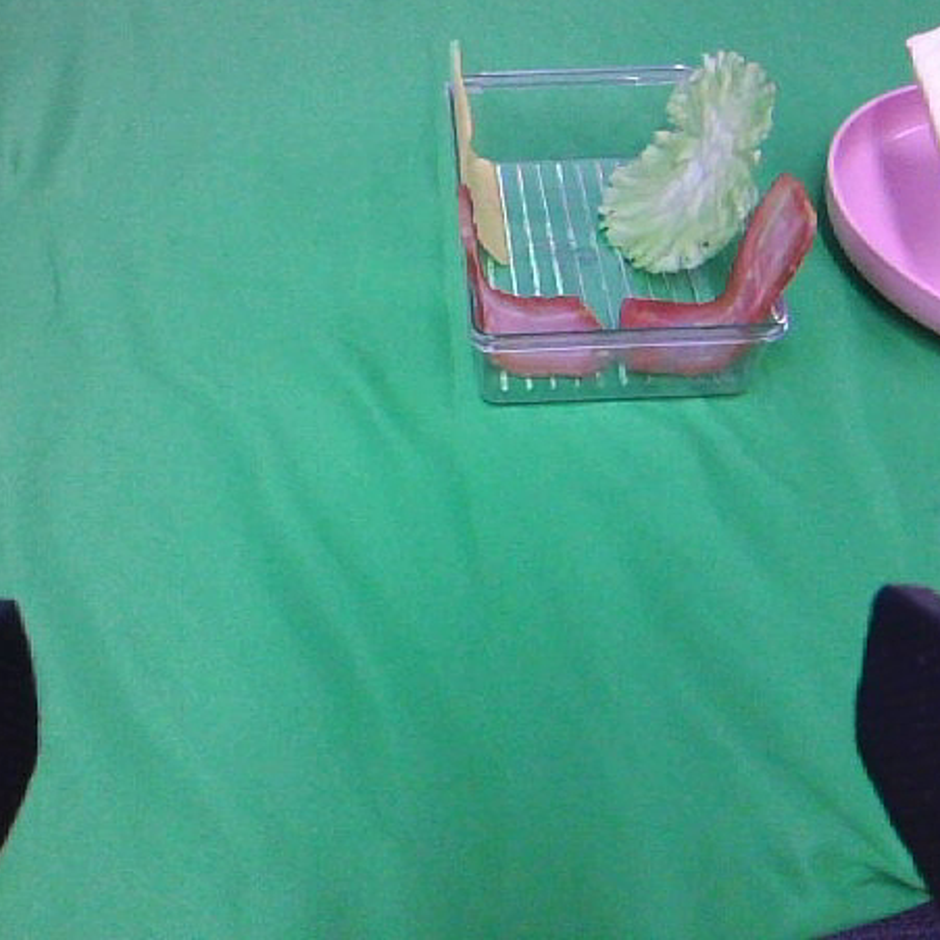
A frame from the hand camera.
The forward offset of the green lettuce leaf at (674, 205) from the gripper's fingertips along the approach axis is 40 cm.
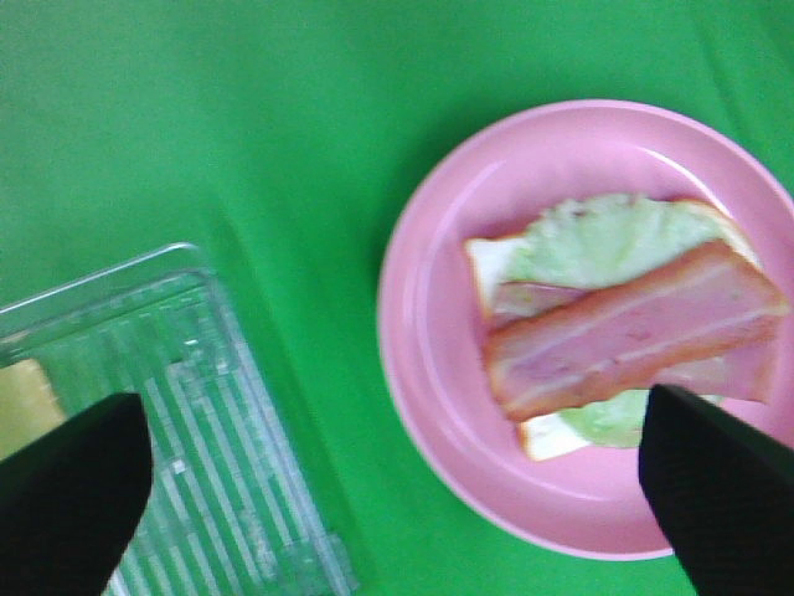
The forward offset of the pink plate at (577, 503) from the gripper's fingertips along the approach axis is 14 cm.
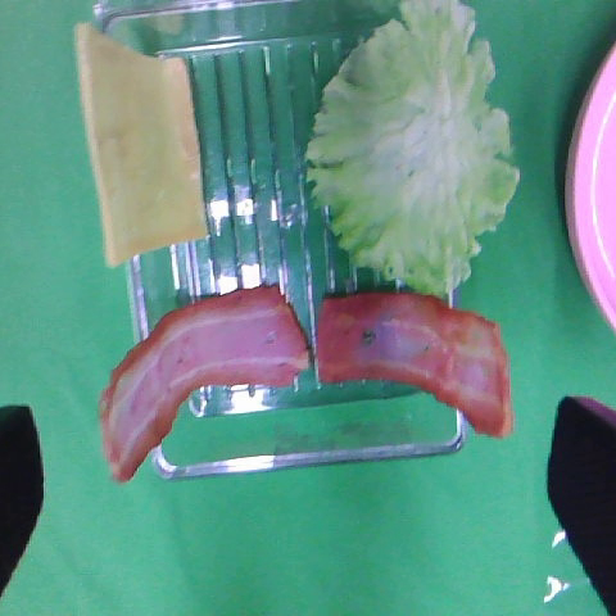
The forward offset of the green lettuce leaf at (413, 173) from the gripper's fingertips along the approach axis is 16 cm.
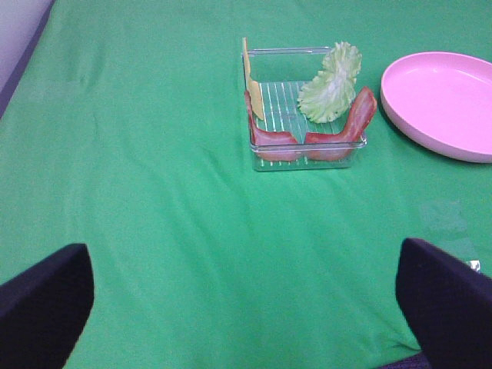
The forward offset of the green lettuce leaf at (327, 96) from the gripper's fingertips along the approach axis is 40 cm.
